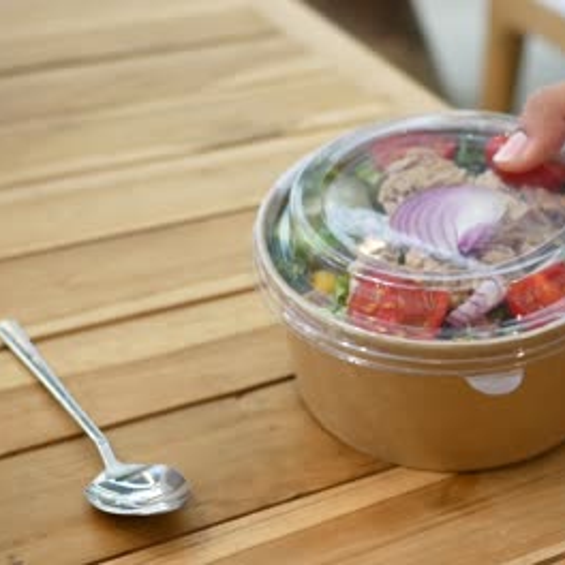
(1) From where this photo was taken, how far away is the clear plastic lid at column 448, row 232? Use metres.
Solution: ~0.664 m.
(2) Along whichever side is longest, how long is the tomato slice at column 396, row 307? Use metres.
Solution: ~0.037 m.
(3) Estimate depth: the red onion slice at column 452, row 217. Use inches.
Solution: ~26.4 in.
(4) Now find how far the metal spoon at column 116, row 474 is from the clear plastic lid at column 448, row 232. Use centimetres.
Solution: ~16.1 cm.
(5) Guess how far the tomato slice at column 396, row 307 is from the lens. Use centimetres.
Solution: ~63.4 cm.
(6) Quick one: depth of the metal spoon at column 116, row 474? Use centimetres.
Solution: ~64.4 cm.
